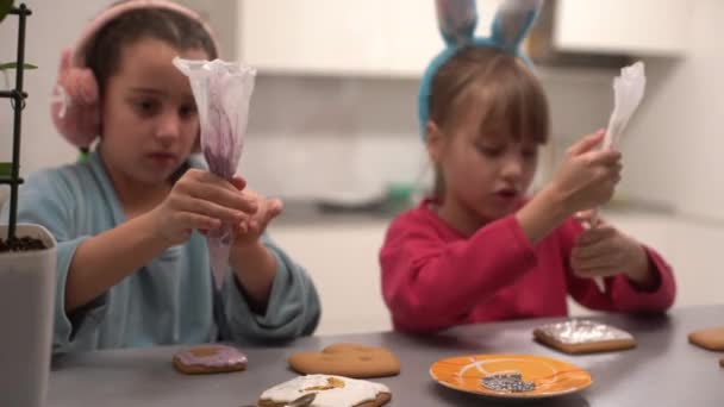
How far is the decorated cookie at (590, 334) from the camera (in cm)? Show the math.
Opposite edges: (533, 337), (634, 337)
Actual size ≈ 12.0 cm
Size in the image = 634 − 533 = 101 px
Focal length ≈ 810 px
Distance from the camera = focal length × actual size / size in the image = 810 × 12.0 / 101 = 96.2 cm
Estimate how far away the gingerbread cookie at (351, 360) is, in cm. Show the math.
Opposite edges: (288, 357), (400, 366)
Actual size ≈ 11.6 cm
Size in the image = √((400 − 288)² + (366 − 357)²) = 112 px
Distance from the camera = focal length × actual size / size in the image = 810 × 11.6 / 112 = 83.9 cm
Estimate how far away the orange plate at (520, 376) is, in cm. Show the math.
Opposite edges: (430, 376), (591, 376)
Actual size ≈ 16.2 cm
Size in the image = 591 − 430 = 161 px
Distance from the camera = focal length × actual size / size in the image = 810 × 16.2 / 161 = 81.5 cm
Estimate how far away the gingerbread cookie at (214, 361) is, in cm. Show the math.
Opposite edges: (171, 361), (247, 357)
Actual size ≈ 7.8 cm
Size in the image = √((247 − 171)² + (361 − 357)²) = 76 px
Distance from the camera = focal length × actual size / size in the image = 810 × 7.8 / 76 = 83.1 cm
